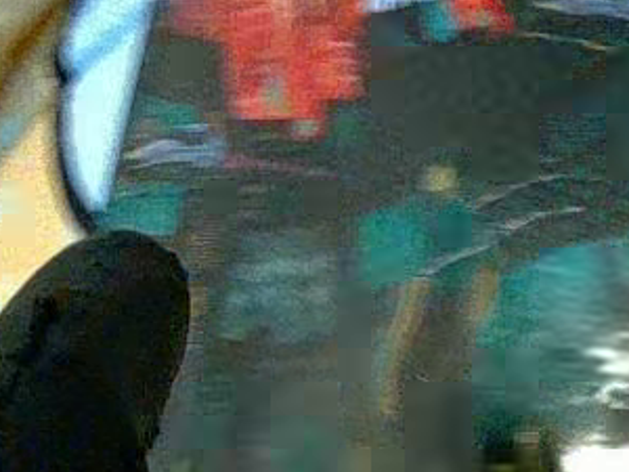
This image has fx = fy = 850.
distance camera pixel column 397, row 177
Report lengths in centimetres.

roughly 15.9 cm

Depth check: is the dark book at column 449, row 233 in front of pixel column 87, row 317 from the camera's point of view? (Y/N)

N

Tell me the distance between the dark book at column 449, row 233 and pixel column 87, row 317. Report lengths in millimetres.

roughly 81 mm

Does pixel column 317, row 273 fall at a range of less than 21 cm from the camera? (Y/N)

Y

